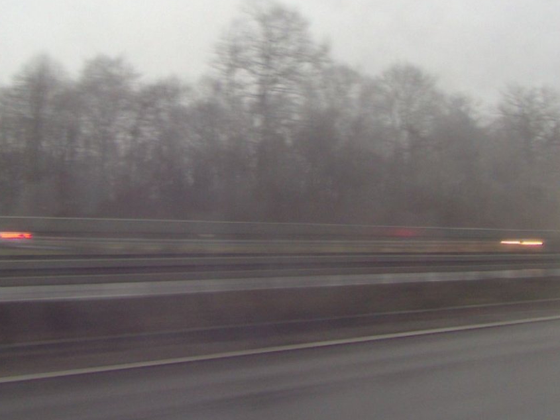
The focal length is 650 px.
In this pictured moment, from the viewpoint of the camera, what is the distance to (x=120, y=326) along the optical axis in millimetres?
7661

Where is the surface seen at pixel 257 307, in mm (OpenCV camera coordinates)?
(-345, 1375, 9556)

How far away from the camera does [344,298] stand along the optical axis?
416 inches

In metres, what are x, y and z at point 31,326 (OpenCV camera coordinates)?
(-2.86, 1.30, 7.20)

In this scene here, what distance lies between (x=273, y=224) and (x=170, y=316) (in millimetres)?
2827

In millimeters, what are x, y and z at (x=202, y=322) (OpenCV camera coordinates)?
(-1029, 1417, 8510)

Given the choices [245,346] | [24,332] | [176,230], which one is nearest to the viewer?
[24,332]

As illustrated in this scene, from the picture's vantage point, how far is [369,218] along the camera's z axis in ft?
39.5

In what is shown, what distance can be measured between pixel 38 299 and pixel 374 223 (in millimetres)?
6278

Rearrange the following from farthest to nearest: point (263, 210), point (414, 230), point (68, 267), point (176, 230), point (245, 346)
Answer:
point (414, 230) > point (263, 210) > point (176, 230) > point (68, 267) > point (245, 346)

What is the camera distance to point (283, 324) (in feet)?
29.9

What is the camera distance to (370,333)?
8900 mm

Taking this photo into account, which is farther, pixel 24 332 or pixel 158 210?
pixel 158 210

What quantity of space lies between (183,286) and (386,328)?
295 centimetres

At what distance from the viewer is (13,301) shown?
26.3 ft

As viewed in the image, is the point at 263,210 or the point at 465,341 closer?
the point at 465,341

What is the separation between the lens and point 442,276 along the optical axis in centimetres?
1315

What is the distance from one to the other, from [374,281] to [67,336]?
7.49m

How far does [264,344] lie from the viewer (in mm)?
7719

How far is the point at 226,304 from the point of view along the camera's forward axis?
9455 mm

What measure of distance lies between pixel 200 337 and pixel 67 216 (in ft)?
7.52

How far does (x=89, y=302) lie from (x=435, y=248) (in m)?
8.03
